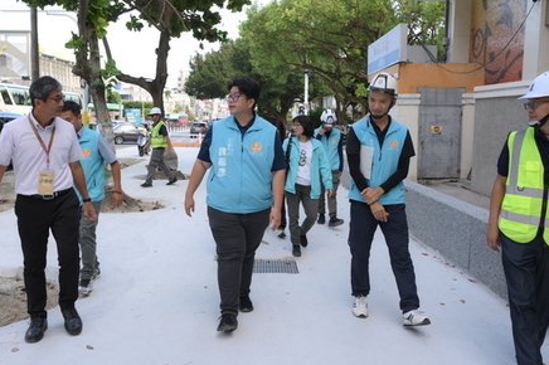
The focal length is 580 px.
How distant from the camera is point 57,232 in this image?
3.88m

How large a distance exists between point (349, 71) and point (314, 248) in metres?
24.2

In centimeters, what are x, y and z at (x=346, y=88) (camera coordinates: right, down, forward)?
(419, -547, 3375)

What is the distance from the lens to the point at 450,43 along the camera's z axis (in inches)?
581

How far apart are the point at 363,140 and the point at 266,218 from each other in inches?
37.2

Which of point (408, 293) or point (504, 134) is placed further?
point (504, 134)

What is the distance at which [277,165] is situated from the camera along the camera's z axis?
4226 mm

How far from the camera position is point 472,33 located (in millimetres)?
14333

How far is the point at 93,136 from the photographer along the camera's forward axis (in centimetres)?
497

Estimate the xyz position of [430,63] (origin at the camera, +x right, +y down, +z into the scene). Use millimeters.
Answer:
(3607, -2774, 13593)

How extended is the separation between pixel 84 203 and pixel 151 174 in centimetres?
828

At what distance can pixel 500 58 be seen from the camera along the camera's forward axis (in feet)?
40.6

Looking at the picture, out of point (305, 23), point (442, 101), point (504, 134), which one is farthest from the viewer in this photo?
point (305, 23)

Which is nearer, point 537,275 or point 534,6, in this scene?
point 537,275

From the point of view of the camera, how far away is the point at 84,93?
17.2 metres

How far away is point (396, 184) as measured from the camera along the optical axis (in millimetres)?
4244

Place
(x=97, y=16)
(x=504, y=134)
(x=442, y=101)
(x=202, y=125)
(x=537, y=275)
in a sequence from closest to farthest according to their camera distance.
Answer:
(x=537, y=275), (x=97, y=16), (x=504, y=134), (x=442, y=101), (x=202, y=125)

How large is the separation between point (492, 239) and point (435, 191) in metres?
3.88

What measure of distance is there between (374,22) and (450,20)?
32.0 ft

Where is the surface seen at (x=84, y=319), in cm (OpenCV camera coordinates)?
(-144, 103, 430)

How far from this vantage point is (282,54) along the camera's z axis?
27.1 metres

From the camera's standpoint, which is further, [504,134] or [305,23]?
[305,23]

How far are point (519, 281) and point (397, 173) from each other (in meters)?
1.20
